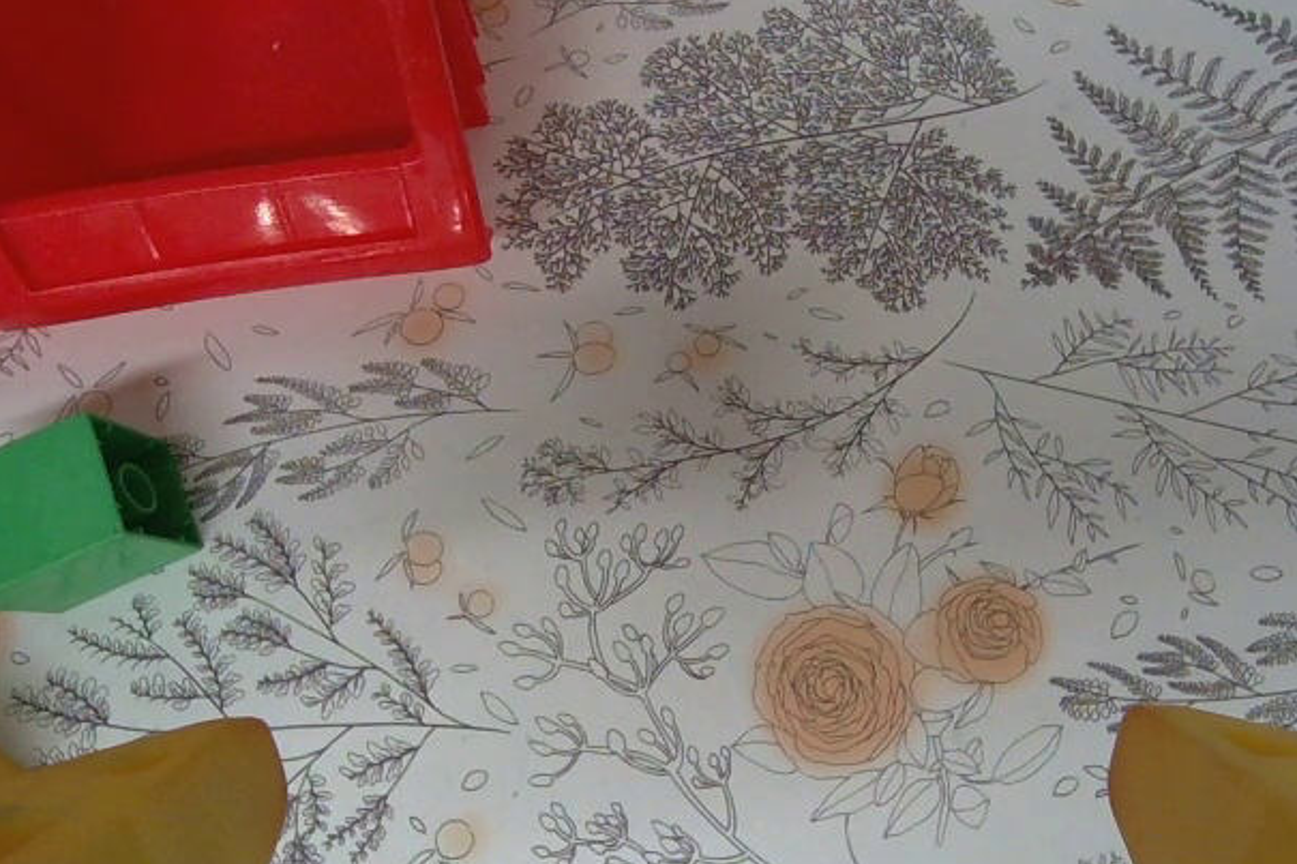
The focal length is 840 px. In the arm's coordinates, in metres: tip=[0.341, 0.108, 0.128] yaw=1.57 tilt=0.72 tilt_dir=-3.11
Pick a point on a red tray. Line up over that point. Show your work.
Red tray: pixel (236, 106)
Going straight down, the gripper lands at: (706, 716)
Error right in the picture ~ -0.133 m
Error up in the picture ~ 0.169 m
Picture right, in the arm's axes = (cos(yaw), sin(yaw)) = (cos(1.57), sin(1.57)) = (0.001, 1.000)
Picture up, in the arm's axes = (-sin(yaw), cos(yaw)) = (-1.000, 0.001)
Move = error right * picture right + error up * picture up = -0.133 * (0.001, 1.000) + 0.169 * (-1.000, 0.001) = (-0.169, -0.133) m
New position = tip + move = (0.341, 0.108) + (-0.169, -0.133) = (0.172, -0.025) m
Distance to move = sqrt((-0.169)**2 + (-0.133)**2) = 0.215 m
Lined up to begin with (within 0.02 m)? 0.215 >= 0.02, so no
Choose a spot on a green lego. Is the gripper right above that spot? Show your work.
Green lego: pixel (93, 509)
Going straight down, the gripper lands at: (706, 716)
Error right in the picture ~ -0.135 m
Error up in the picture ~ 0.046 m
Picture right, in the arm's axes = (cos(yaw), sin(yaw)) = (cos(1.57), sin(1.57)) = (0.001, 1.000)
Picture up, in the arm's axes = (-sin(yaw), cos(yaw)) = (-1.000, 0.001)
Move = error right * picture right + error up * picture up = -0.135 * (0.001, 1.000) + 0.046 * (-1.000, 0.001) = (-0.046, -0.135) m
New position = tip + move = (0.341, 0.108) + (-0.046, -0.135) = (0.295, -0.027) m
Distance to move = sqrt((-0.046)**2 + (-0.135)**2) = 0.143 m
Lined up (within 0.02 m)? 0.143 >= 0.02, so no
